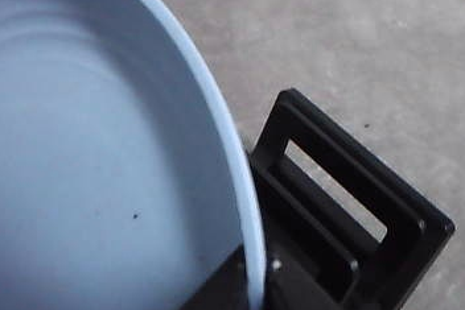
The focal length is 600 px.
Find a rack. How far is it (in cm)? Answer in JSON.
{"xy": [361, 226], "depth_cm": 31.3}
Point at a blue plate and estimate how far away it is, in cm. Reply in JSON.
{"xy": [24, 198], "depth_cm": 16.8}
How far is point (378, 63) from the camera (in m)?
0.557
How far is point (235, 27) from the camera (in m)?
0.538
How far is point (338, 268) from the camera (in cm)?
25.2
